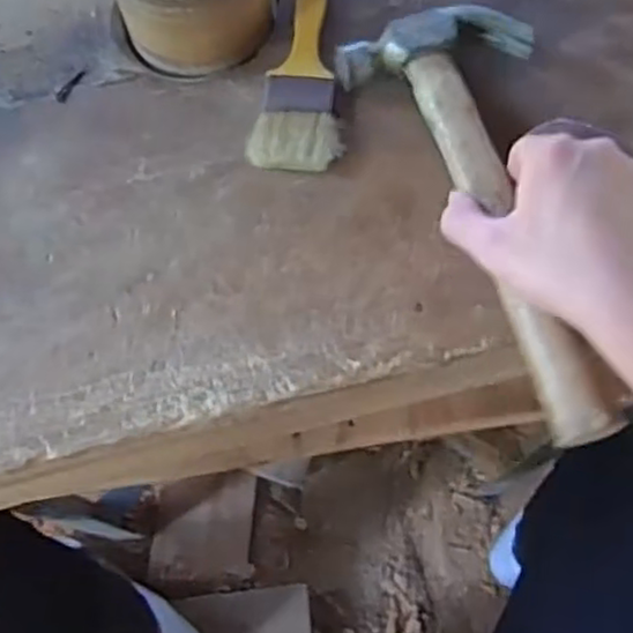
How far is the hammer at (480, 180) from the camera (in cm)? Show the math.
Opposite edges: (388, 24), (624, 422)
Real size parallel to the image plane ≈ 26.3 cm
Apparent size = √((624 − 388)² + (422 − 24)²) = 463 px
Focal length ≈ 780 px
Depth = focal length × real size ÷ apparent size = 780 × 26.3 ÷ 463 = 44.3 cm
